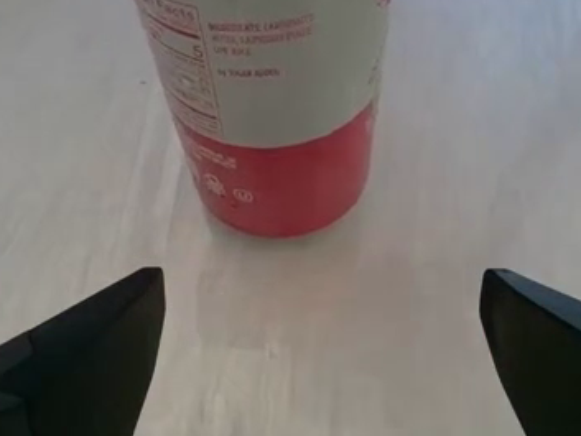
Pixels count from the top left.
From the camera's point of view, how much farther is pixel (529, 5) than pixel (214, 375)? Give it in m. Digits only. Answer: 0.084
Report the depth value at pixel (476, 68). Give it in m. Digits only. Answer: 0.233
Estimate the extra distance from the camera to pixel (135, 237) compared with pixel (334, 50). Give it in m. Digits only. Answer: 0.075
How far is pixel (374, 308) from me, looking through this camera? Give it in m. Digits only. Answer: 0.179
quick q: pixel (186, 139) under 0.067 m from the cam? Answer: nope
